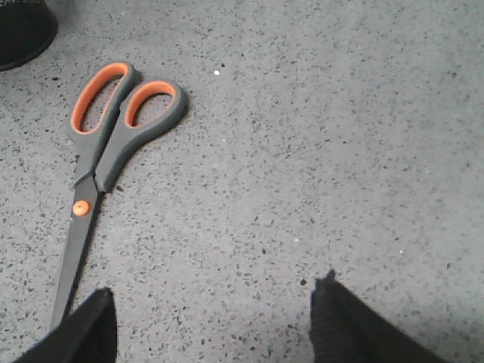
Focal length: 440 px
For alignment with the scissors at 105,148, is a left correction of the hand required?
yes
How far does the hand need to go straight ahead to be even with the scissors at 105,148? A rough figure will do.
roughly 0.18 m
